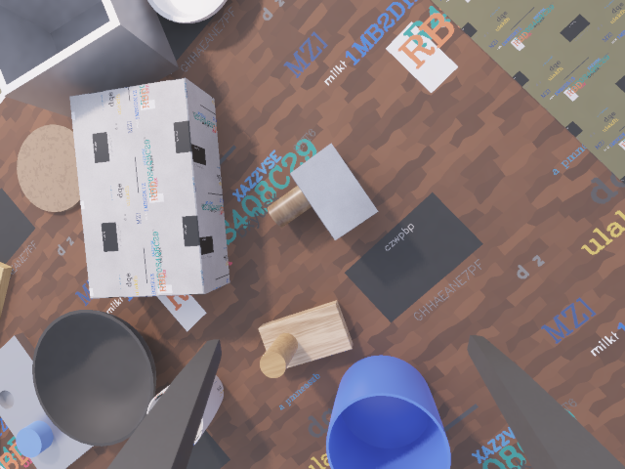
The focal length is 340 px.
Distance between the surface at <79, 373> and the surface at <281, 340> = 23 cm
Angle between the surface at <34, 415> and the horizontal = 1°
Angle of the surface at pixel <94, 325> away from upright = 54°
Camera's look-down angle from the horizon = 79°
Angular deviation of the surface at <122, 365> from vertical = 90°
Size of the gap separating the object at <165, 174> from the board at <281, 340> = 5 cm
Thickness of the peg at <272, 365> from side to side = 2 cm
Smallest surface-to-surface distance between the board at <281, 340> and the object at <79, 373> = 10 cm
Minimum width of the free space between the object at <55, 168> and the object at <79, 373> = 10 cm
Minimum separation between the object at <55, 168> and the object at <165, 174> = 3 cm
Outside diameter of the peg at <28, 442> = 3 cm
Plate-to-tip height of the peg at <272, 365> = 4 cm
